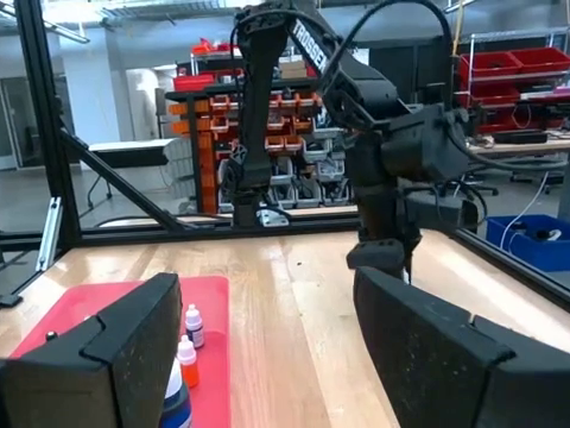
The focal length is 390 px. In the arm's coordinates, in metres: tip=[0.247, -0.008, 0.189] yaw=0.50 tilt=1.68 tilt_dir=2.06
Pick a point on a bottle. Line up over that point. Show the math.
Bottle: pixel (195, 326)
Spot straight below the gripper: below the image
Error right in the image ≈ -0.062 m
Error up in the image ≈ 0.278 m
Image right, in the arm's axes = (cos(yaw), sin(yaw)) = (cos(0.50), sin(0.50)) = (0.878, 0.479)
Image up, in the arm's axes = (-sin(yaw), cos(yaw)) = (-0.479, 0.878)
Move = error right × image right + error up × image up = -0.062 × (0.878, 0.479) + 0.278 × (-0.479, 0.878) = (-0.188, 0.214) m
Goal = tip + move = (0.247, -0.008) + (-0.188, 0.214) = (0.059, 0.206) m
Distance to move = √((-0.188)² + 0.214²) = 0.285 m
Lined up before moving (within 0.02 m)? 0.285 ≥ 0.02, so no
